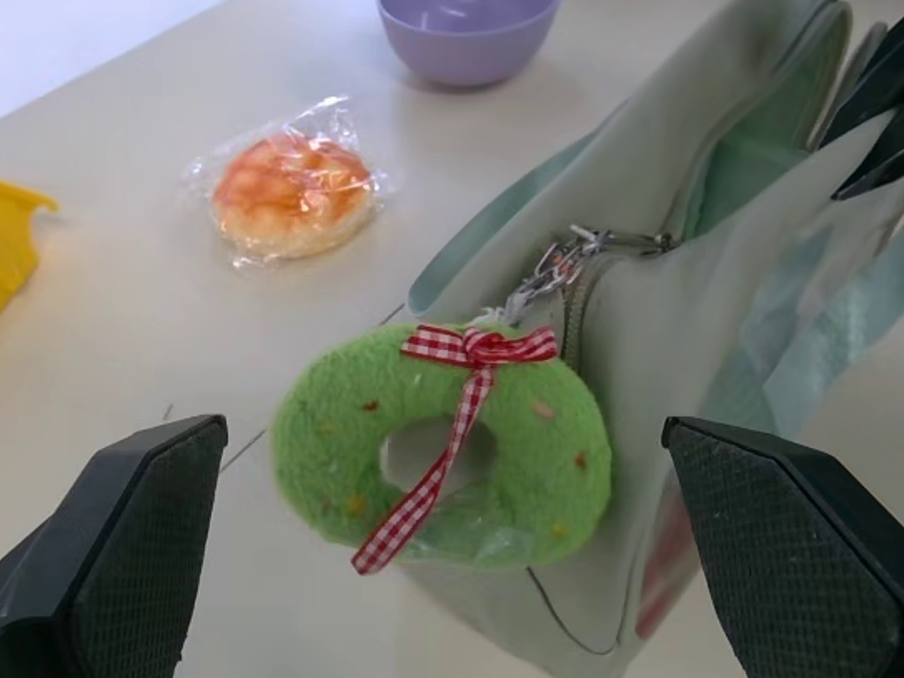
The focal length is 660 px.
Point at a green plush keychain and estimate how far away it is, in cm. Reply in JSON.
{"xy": [530, 510], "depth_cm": 13.7}
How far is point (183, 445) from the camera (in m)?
0.084
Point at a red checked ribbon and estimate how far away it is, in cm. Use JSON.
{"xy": [478, 348], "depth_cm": 13.0}
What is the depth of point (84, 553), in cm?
6.3
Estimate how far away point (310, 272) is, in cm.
38.2
